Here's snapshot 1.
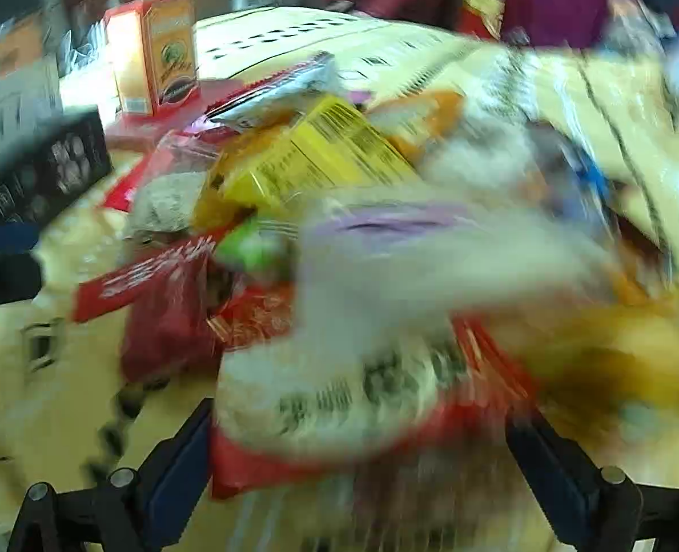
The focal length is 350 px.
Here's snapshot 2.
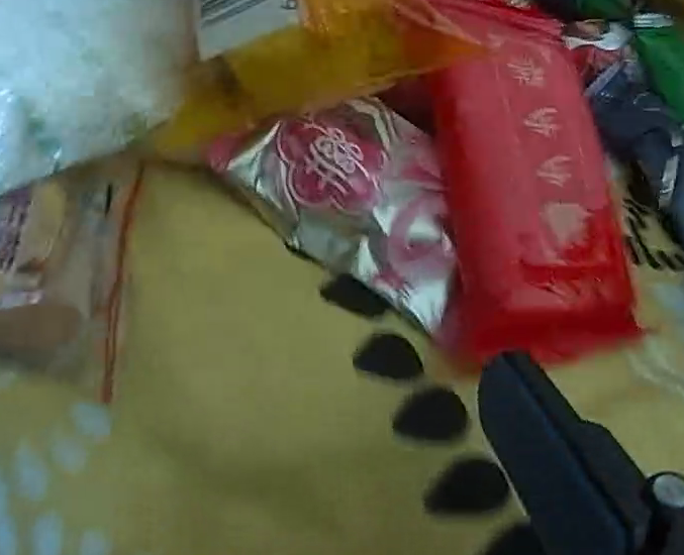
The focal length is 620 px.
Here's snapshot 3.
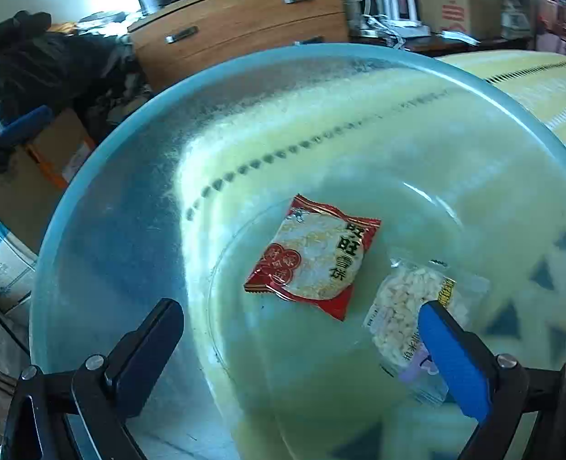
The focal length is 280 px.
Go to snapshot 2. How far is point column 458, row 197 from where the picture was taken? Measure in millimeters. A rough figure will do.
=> Somewhere near 149 mm.
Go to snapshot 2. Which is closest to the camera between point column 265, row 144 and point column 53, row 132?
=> Point column 53, row 132 is nearer.
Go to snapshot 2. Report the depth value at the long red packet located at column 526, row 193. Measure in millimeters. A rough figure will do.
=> Roughly 151 mm from the viewpoint.
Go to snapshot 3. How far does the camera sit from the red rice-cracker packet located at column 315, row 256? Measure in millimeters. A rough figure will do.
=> Roughly 198 mm from the viewpoint.
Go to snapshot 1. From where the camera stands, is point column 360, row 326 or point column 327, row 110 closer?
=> The nearer one is point column 360, row 326.
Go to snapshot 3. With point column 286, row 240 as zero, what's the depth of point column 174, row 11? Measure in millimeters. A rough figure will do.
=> Something like 438 mm.
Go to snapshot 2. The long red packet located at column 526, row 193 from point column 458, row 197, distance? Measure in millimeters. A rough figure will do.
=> 19 mm or so.
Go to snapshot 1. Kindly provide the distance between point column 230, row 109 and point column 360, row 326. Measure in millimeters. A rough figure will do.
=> roughly 158 mm
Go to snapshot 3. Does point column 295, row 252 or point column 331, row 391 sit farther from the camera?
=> I'd go with point column 295, row 252.
